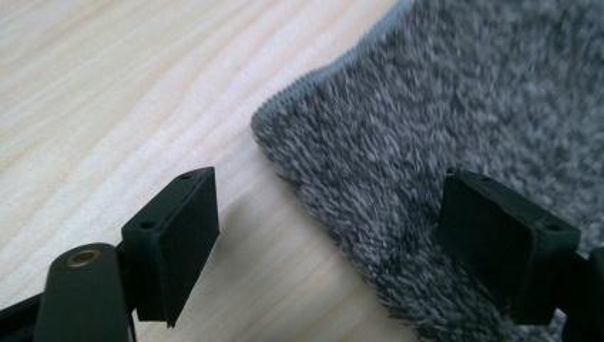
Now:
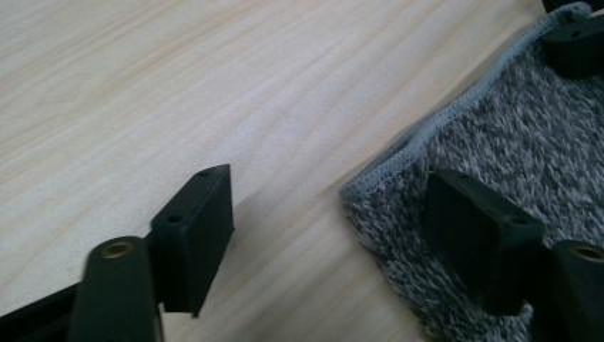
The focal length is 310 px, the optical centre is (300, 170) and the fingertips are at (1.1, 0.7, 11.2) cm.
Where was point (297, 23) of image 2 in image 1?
out of view
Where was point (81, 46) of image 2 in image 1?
[20, 3]
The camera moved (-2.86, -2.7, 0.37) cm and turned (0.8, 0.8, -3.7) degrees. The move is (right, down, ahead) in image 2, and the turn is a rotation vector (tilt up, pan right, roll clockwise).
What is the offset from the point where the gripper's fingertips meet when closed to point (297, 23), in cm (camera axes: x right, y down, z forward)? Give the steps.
In image 1: out of view, so can't triangulate
Depth ~ 14.2 cm
Right of the camera = (x - centre x) * depth / focal length = (297 - 300) * 14.2 / 310 = -0.1 cm
Down from the camera = (y - centre y) * depth / focal length = (23 - 170) * 14.2 / 310 = -6.7 cm
Offset = (right, down, depth) - fingertips = (-0.1, -6.7, 14.2) - (1.1, 0.7, 11.2) = (-1.2, -7.4, 3.0) cm
Would closing now pinch that exact spot? no
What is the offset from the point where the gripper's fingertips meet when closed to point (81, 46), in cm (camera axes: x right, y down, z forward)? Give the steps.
In image 1: (20, 3)
Lens distortion: small
Corrected for the turn = (20, 3) rotated by (-0.8, -0.8, 3.7) degrees = (26, -11)
Disparity in y = -11 - 46 = -57 px
Pixels from centre = -11 - 170 = -181 px
Depth = (focal length * move down - pixels from centre * move ahead) / disparity = (310 * (-2.7) - (-181) * 0.37) / (-57) = (-837 - (-66.97)) / (-57) = -770.03 / (-57) = 13.5 cm
Right of the camera ~ -9.7 cm
Down from the camera ~ -5.5 cm
Offset = (right, down, depth) - fingertips = (-9.7, -5.5, 13.5) - (1.1, 0.7, 11.2) = (-10.8, -6.2, 2.3) cm
Would closing now pinch that exact spot? no
